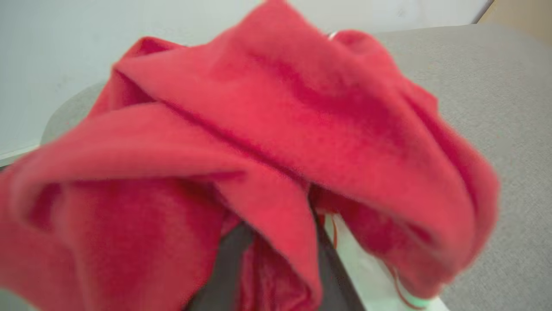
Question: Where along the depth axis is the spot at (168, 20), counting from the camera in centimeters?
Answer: 39.2 centimeters

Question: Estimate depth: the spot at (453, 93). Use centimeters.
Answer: 25.5 centimeters

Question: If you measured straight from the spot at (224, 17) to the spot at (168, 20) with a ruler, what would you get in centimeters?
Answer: 11.2 centimeters

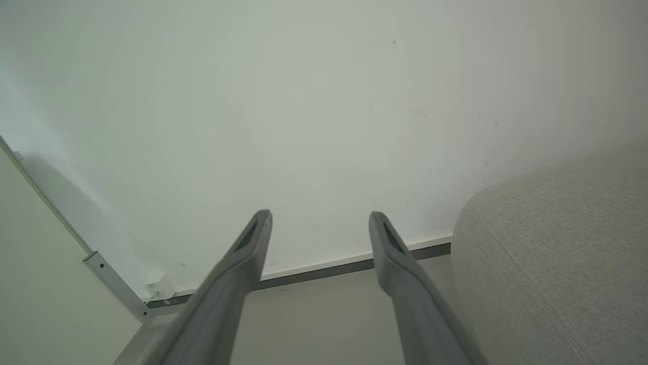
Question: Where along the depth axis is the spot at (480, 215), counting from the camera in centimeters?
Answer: 35.6 centimeters

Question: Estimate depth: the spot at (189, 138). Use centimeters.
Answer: 62.4 centimeters

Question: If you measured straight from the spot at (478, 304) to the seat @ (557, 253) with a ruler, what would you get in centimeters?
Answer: 14.0 centimeters

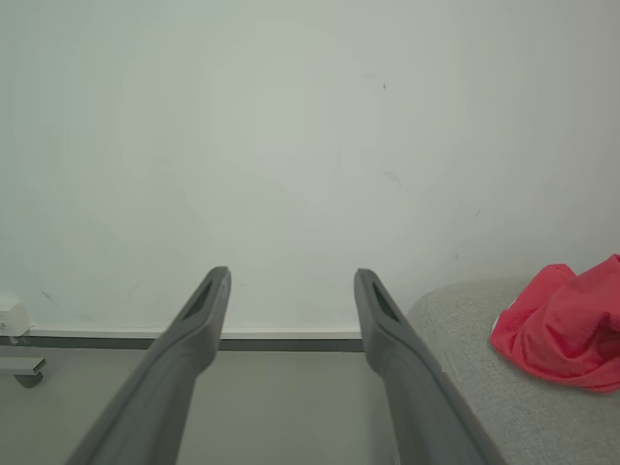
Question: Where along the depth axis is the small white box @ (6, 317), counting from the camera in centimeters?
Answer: 71.7 centimeters

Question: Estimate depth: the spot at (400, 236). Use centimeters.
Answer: 62.9 centimeters

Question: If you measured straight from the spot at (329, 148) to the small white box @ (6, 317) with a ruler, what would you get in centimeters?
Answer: 88.0 centimeters

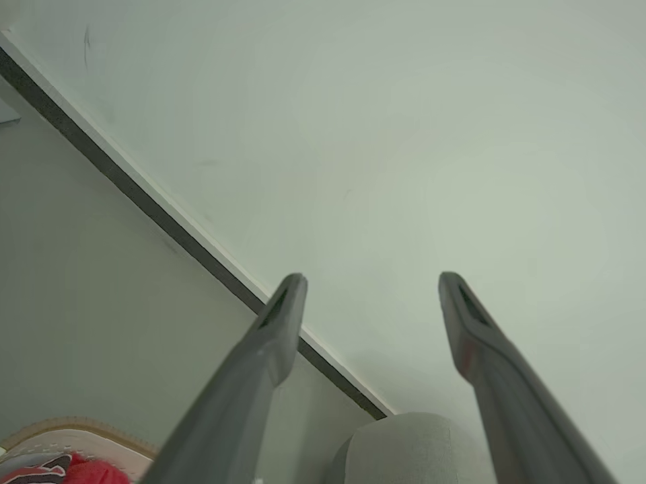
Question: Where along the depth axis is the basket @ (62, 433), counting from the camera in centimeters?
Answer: 33.3 centimeters

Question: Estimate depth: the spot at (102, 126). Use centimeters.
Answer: 59.1 centimeters

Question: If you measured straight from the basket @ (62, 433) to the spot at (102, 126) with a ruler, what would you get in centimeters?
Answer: 47.7 centimeters

